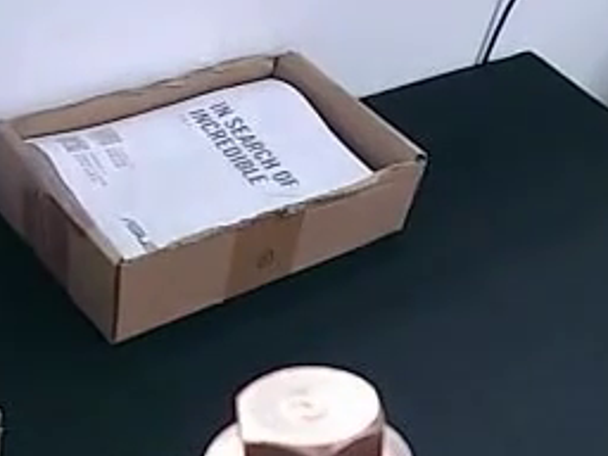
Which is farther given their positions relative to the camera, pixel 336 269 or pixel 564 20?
pixel 564 20

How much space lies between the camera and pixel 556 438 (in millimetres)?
502

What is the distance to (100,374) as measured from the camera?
1.574ft

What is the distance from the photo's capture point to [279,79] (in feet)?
2.027

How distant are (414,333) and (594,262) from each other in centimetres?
14.0

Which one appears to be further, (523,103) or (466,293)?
(523,103)

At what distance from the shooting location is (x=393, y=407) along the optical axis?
1.634 ft

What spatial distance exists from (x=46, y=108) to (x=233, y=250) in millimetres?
118

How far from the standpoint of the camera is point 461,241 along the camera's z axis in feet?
1.982

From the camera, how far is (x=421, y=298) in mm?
561

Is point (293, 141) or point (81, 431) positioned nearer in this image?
point (81, 431)

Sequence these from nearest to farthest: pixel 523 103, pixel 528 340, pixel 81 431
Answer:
pixel 81 431 < pixel 528 340 < pixel 523 103

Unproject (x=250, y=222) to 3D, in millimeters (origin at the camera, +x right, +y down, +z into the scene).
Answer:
(-24, -3, 502)

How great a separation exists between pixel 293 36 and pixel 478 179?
14.0 centimetres

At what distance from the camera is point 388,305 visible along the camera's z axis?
21.72 inches

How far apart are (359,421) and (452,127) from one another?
587 millimetres

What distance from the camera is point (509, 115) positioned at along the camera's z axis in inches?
28.28

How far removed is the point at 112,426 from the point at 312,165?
7.08 inches

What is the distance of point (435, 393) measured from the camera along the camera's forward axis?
0.510 m

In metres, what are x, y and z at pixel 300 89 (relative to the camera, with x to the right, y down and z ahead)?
(-0.001, -0.077, 0.611)

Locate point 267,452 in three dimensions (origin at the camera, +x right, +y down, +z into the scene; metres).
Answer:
(-0.004, 0.025, 0.117)

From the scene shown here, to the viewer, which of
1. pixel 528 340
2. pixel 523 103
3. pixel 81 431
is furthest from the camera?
pixel 523 103

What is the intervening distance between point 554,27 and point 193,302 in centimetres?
41.4
